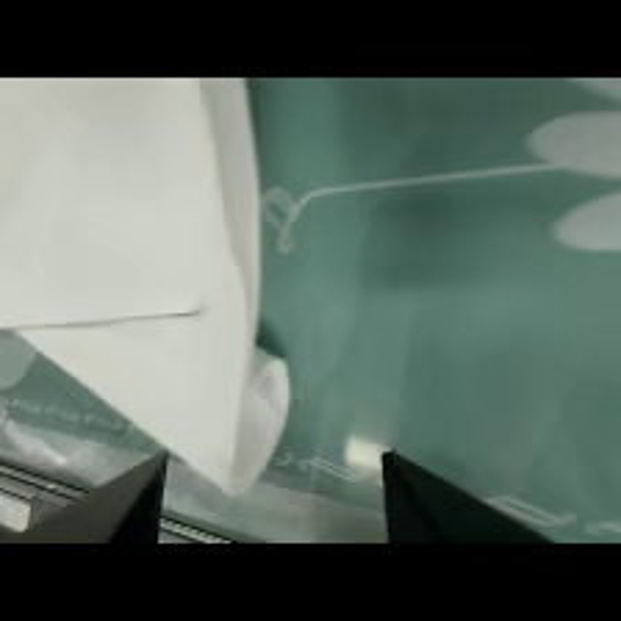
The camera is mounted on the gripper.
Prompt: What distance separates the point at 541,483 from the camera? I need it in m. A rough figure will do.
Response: 0.21 m

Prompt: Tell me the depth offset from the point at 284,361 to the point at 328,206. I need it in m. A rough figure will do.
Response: -0.06 m

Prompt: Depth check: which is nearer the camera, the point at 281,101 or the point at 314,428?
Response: the point at 281,101

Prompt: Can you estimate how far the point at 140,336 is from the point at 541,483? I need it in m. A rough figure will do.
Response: 0.16 m

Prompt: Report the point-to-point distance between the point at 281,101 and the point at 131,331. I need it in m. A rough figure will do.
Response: 0.13 m

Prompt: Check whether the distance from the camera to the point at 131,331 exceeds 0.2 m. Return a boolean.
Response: true

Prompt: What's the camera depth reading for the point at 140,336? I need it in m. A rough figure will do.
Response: 0.27 m

